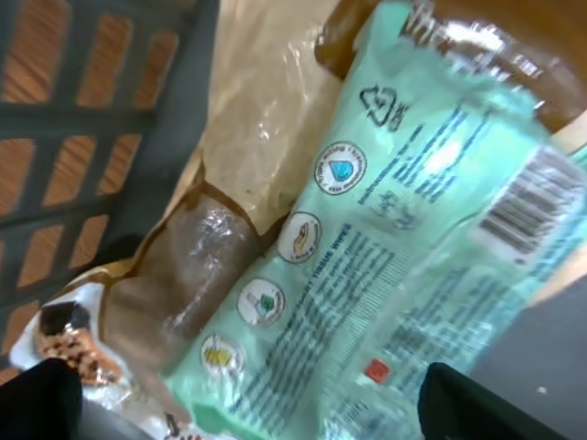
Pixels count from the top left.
hand lateral shift for the mint-green packet at (397, 259)	4.0 centimeters right.
fingertip closer (the barcode at (534, 206) or the crinkled brown wrapper at (192, 259))	The crinkled brown wrapper.
the mint-green packet at (397, 259) depth from viewpoint	10.8 centimeters.
